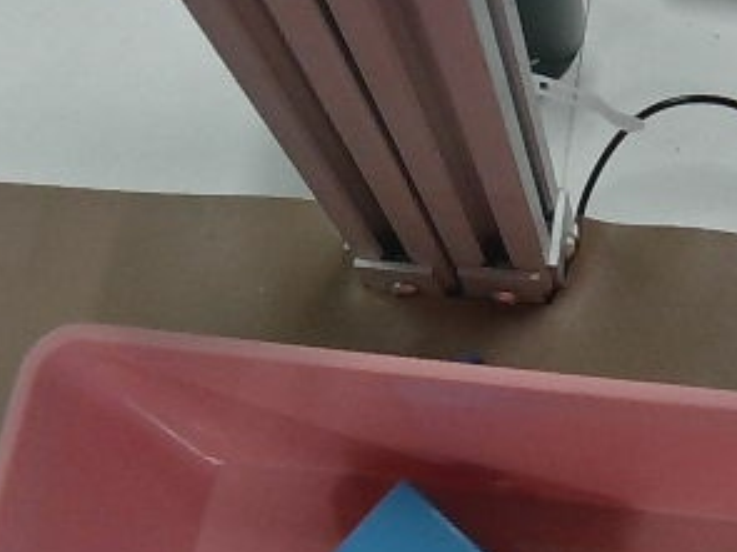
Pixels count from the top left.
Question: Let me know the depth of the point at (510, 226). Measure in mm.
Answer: 322

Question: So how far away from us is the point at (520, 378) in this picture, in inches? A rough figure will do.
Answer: 10

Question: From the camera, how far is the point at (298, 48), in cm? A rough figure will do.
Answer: 25

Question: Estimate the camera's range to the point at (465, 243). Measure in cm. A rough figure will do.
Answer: 34

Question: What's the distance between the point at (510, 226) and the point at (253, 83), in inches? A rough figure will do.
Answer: 3

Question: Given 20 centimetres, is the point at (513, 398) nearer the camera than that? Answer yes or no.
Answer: No.

